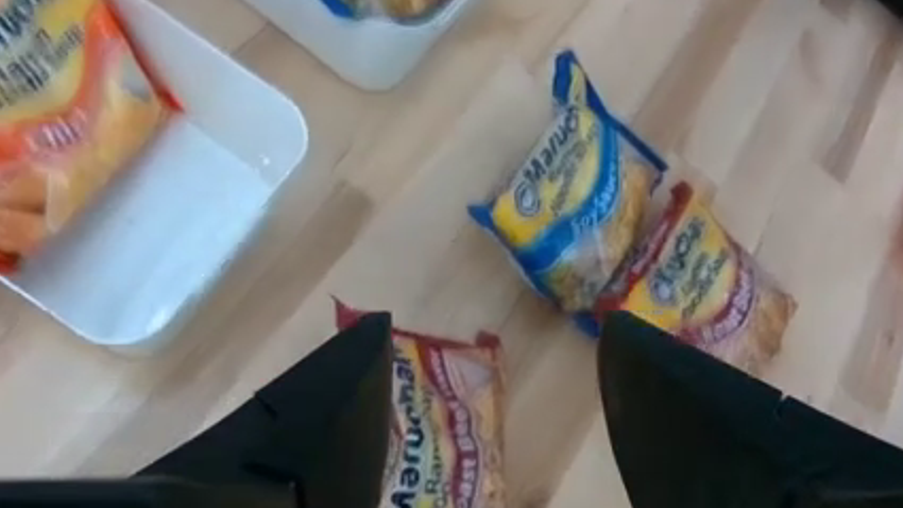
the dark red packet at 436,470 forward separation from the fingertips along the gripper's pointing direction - 155 millimetres
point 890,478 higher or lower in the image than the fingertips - lower
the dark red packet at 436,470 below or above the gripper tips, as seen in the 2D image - below
